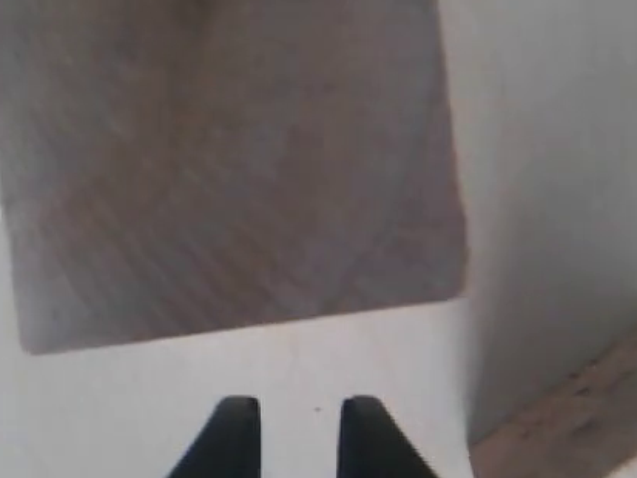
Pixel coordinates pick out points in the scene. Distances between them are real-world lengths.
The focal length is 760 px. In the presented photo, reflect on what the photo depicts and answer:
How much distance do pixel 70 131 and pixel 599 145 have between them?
0.102 m

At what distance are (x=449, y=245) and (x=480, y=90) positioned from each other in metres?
0.070

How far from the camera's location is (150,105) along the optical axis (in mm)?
94

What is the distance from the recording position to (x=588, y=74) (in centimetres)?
15.1

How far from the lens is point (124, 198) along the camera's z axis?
95 millimetres

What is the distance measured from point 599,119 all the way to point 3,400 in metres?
0.136

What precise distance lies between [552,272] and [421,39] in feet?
0.249

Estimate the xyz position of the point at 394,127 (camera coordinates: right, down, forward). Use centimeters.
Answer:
(0.9, -1.3, 9.1)

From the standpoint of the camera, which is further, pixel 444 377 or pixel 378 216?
pixel 444 377

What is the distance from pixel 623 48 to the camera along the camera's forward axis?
0.492 feet

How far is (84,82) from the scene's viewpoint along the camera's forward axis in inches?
3.77

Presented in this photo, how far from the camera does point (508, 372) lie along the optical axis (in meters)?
0.152

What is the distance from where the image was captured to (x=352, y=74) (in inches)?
3.59

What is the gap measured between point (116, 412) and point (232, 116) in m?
0.091

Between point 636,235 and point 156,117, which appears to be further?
point 636,235

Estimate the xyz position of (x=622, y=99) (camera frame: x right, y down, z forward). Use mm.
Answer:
(59, -27, 150)

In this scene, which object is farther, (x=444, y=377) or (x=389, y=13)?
(x=444, y=377)

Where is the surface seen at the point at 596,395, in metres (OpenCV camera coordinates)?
(0.048, 0.027, 0.134)

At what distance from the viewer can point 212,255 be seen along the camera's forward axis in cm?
9.4

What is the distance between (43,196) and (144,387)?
73mm

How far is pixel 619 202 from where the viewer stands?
5.91 inches
